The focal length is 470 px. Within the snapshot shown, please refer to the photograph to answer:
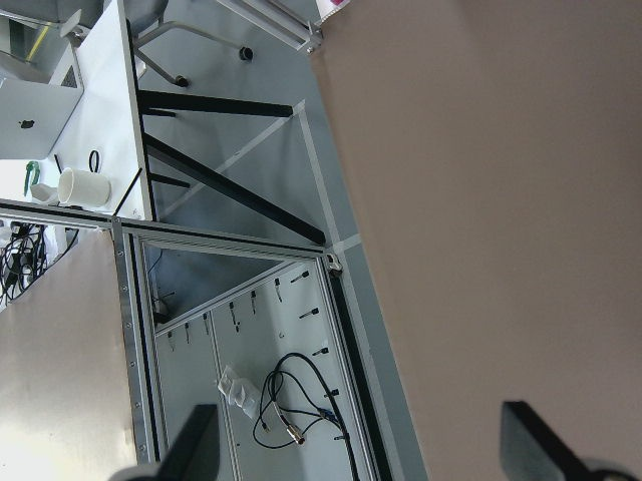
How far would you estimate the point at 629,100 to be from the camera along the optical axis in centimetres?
42.8

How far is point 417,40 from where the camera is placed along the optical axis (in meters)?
0.580

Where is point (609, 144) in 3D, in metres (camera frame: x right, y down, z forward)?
(0.269, -0.092, 0.435)

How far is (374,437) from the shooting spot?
147.4 cm

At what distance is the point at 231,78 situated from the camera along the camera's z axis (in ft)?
7.639

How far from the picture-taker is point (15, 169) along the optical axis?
1.751 meters

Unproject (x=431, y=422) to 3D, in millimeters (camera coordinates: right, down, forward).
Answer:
(122, 198, 515)

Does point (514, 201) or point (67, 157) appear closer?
point (514, 201)

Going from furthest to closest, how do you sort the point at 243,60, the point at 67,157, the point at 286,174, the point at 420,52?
the point at 243,60 → the point at 286,174 → the point at 67,157 → the point at 420,52

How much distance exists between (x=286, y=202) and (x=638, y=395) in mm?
1610

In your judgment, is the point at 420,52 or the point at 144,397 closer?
the point at 420,52

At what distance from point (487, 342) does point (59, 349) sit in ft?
3.507

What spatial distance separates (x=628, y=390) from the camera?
40.7cm

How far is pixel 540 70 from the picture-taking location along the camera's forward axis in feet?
1.579

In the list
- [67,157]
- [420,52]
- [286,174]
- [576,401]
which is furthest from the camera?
[286,174]

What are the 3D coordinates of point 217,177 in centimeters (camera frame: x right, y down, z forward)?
(-32.6, -20.5, 146.1)

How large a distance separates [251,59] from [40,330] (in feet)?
5.079

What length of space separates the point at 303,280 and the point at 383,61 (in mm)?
1156

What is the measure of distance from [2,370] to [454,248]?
1.477 metres

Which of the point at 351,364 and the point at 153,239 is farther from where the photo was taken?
the point at 351,364

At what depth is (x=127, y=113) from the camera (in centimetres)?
126.9

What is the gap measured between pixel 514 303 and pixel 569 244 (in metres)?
0.078

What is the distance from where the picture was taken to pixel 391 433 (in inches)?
58.61
